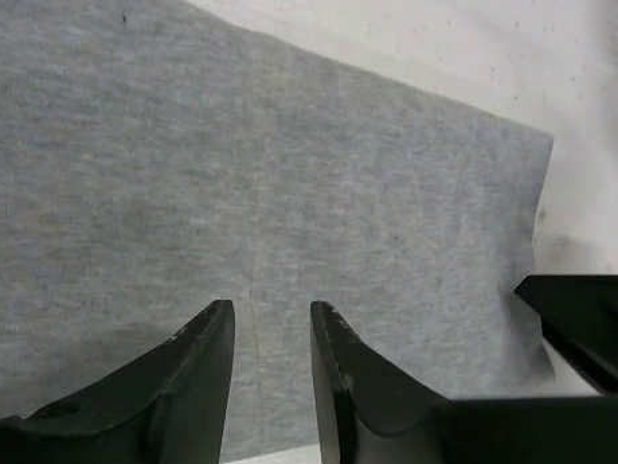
<question>I'd like the distance from the camera to the spot at pixel (332, 27). (in centimetres) Round it.</question>
<answer>24</answer>
<question>I'd like the distance from the camera to the spot at pixel (578, 331). (in centimetres) Round it.</question>
<answer>26</answer>
<question>I'd like the distance from the camera to the spot at pixel (532, 132). (in centimetres) Round it.</question>
<answer>33</answer>
<question>I'd like the distance from the camera to the spot at pixel (384, 396). (in centimetres) Round it.</question>
<answer>8</answer>
<question>I'd like the distance from the camera to the spot at pixel (519, 148). (in centimetres) Round it.</question>
<answer>31</answer>
